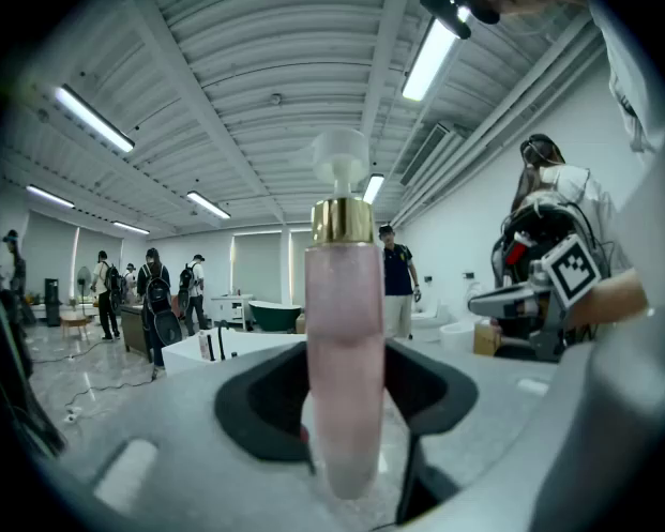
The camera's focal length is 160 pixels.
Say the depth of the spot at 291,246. It's roughly 413.1 centimeters from the lens.
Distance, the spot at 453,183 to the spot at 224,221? Around 516.4 centimeters, point to point.
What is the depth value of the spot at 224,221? The spot at 224,221 sits about 384.0 centimeters away.
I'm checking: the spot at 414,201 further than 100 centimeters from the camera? yes
